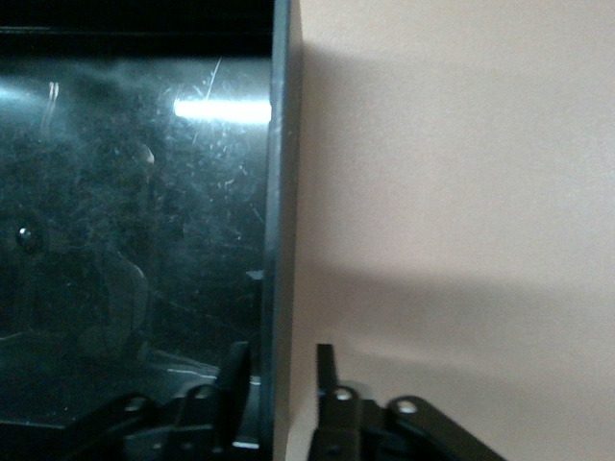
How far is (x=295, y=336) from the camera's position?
0.640 ft

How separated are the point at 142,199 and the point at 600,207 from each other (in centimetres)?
23.4

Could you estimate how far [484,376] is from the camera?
0.192 metres

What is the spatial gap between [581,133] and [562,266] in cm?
6.6

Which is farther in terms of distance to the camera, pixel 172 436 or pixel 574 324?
pixel 574 324

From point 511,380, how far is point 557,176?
0.350 ft

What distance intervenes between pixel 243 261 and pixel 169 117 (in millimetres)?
85

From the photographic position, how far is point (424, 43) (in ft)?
0.605

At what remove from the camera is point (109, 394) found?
0.206 meters

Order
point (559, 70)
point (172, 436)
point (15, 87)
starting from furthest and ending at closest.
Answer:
point (15, 87) → point (559, 70) → point (172, 436)

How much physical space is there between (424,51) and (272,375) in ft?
0.548

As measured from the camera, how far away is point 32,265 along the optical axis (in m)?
0.206

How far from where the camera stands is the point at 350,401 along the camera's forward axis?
113 millimetres

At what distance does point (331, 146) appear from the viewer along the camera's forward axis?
19.1 cm

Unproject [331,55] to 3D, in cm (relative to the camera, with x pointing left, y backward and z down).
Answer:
(-1.1, -18.7, -9.0)

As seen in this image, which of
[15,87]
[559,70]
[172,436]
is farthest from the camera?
[15,87]

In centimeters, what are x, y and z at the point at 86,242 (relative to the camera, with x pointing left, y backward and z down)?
(12.2, -20.2, 0.6)

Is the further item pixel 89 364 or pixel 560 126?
pixel 89 364

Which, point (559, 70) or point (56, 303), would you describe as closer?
point (559, 70)

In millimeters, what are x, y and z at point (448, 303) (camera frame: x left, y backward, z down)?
(-71, -191, 37)

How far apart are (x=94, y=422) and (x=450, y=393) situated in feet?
0.540

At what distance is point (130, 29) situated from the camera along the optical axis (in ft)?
0.629

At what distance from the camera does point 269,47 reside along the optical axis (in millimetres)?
188
